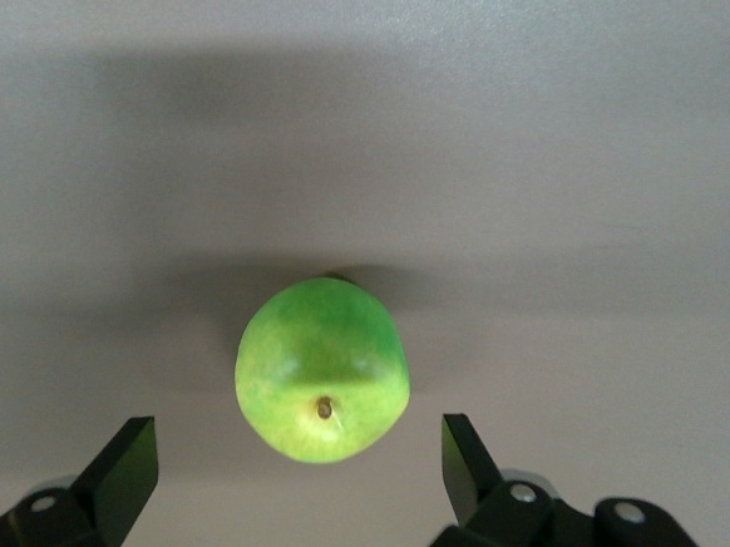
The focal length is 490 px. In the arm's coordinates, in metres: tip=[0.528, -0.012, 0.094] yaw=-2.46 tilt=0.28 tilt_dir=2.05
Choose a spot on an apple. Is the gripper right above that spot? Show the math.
Apple: at (322, 378)
Where the gripper would land: (309, 358)
Gap right in the picture ≈ 0.007 m
Gap up in the picture ≈ -0.008 m
Picture right, in the arm's axes = (cos(yaw), sin(yaw)) = (cos(-2.46), sin(-2.46)) = (-0.777, -0.630)
Picture up, in the arm's axes = (-sin(yaw), cos(yaw)) = (0.630, -0.777)
Move = gap right × picture right + gap up × picture up = 0.007 × (-0.777, -0.630) + (-0.008) × (0.630, -0.777) = (-0.010, 0.002) m
New position = tip + move = (0.528, -0.012) + (-0.010, 0.002) = (0.518, -0.010) m
Length of the move = √((-0.010)² + 0.002²) = 0.010 m
Lined up (within 0.02 m)? 0.010 < 0.02, so yes
